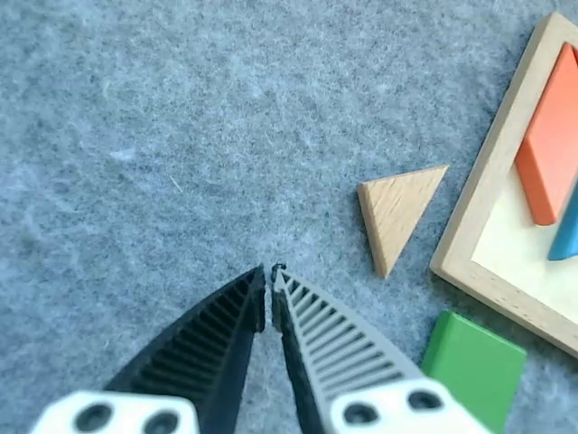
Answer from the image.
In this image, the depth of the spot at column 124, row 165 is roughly 134 millimeters.
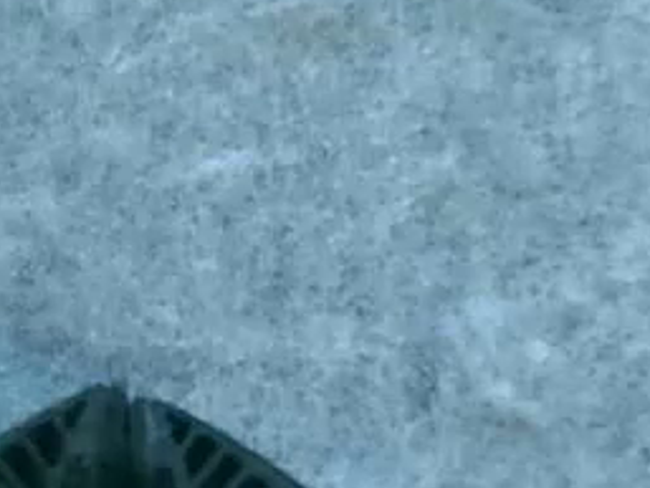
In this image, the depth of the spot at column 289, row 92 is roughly 151 millimeters.
